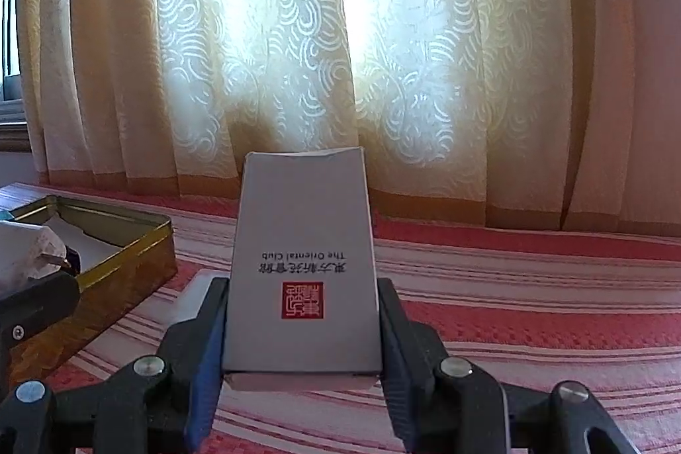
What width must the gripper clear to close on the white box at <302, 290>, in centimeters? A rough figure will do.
4
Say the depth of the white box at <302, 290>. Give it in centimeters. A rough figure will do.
10
